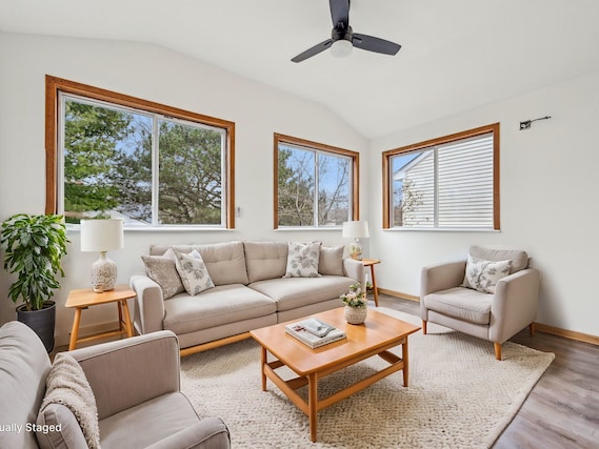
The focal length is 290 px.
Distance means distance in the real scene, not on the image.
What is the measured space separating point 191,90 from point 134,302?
7.51 feet

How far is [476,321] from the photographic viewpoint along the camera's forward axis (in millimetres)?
2385

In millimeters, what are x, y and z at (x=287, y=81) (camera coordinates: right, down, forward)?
(-145, -1813, 3668)

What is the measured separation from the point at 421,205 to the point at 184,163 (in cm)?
321

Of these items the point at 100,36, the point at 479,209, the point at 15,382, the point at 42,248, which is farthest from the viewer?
the point at 479,209

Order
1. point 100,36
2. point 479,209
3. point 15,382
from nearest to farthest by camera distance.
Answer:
point 15,382 < point 100,36 < point 479,209

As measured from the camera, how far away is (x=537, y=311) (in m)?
2.93

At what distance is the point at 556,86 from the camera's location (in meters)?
2.84

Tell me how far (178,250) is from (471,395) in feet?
8.72

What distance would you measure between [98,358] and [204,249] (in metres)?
1.89

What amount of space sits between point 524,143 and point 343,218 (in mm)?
2519

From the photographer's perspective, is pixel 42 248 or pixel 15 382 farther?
pixel 42 248

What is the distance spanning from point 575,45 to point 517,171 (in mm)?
1167

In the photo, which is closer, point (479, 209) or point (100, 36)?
point (100, 36)

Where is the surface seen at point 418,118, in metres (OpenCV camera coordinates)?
(1.62, -1.44, 3.92)

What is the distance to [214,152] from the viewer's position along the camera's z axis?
11.6 ft

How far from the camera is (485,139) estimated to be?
3.46 m

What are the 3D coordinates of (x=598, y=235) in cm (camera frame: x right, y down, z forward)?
(271, 10, 259)

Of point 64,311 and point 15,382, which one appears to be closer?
point 15,382

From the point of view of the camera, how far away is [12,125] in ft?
7.73

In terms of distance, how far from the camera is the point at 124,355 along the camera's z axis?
3.94ft

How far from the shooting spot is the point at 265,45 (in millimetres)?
2917

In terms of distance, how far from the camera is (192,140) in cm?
338
